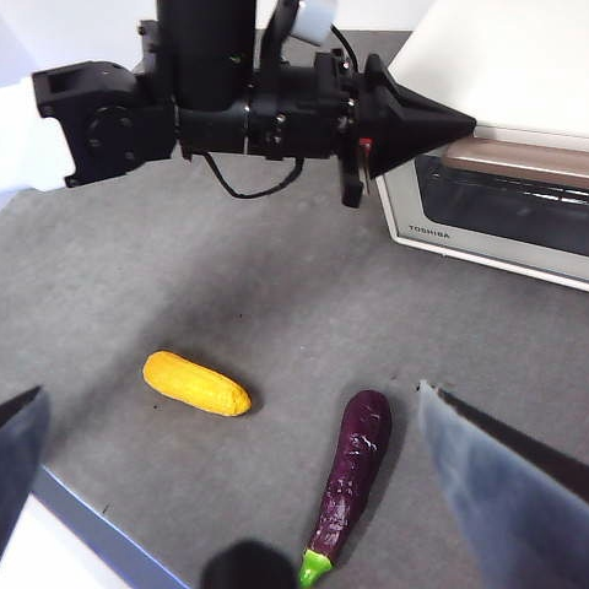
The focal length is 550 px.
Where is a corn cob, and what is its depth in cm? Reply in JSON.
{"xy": [195, 384], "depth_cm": 55.9}
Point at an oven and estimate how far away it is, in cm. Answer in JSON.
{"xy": [527, 209], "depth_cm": 45.0}
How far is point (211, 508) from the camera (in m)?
0.517
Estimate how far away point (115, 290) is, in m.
0.737
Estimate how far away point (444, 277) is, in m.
0.570
